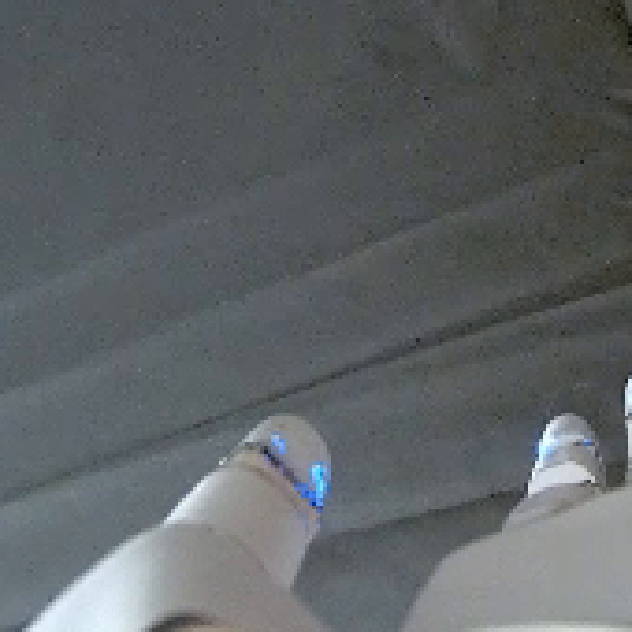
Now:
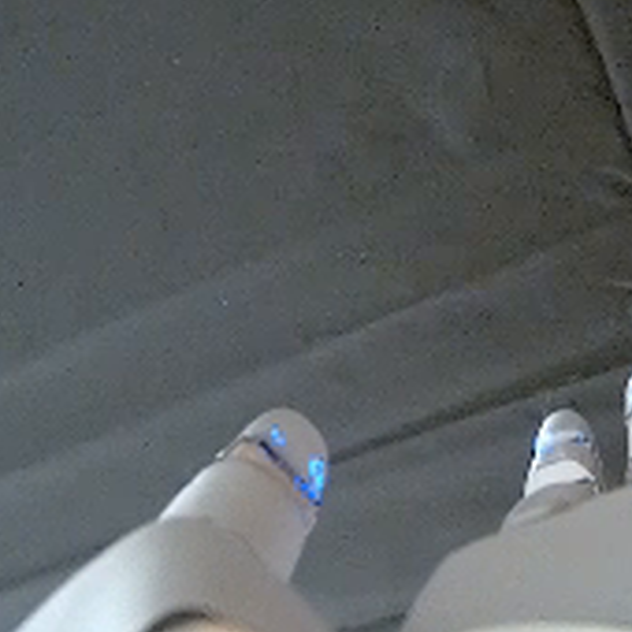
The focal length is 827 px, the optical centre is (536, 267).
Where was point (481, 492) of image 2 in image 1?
[487, 405]
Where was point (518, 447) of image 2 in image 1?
[526, 362]
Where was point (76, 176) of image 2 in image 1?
[91, 95]
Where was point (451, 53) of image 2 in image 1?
out of view
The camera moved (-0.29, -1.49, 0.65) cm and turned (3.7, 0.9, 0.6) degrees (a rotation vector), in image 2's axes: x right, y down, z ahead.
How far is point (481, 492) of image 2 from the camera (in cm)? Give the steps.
Same point in image 1: (487, 405)
Lens distortion: small, but non-square pixels can throw off triangulation
Depth by eye ≈ 53.4 cm
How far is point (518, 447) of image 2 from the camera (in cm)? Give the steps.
Same point in image 1: (526, 362)
Lens distortion: small, but non-square pixels can throw off triangulation
Depth by eye ≈ 53.9 cm
